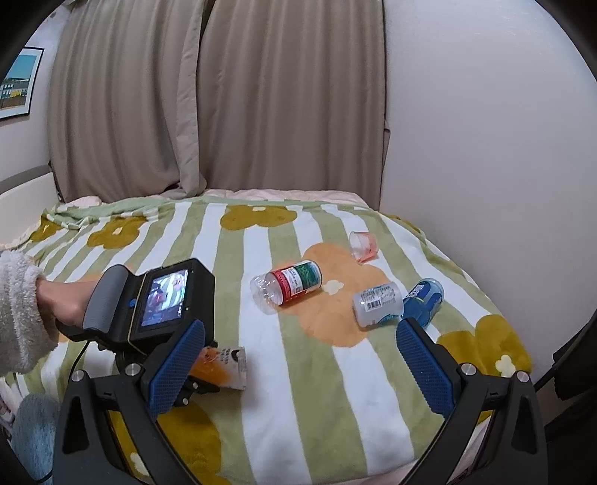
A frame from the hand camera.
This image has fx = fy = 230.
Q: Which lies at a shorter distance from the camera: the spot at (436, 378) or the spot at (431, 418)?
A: The spot at (436, 378).
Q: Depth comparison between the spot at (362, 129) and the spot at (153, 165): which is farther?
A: The spot at (362, 129).
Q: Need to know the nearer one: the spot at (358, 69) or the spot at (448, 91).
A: The spot at (448, 91).
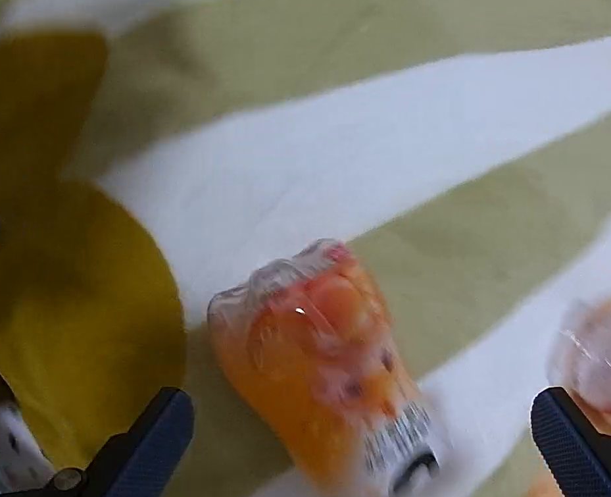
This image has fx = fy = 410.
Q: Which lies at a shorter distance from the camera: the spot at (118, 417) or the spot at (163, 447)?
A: The spot at (163, 447).
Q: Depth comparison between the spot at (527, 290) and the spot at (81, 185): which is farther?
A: The spot at (527, 290).
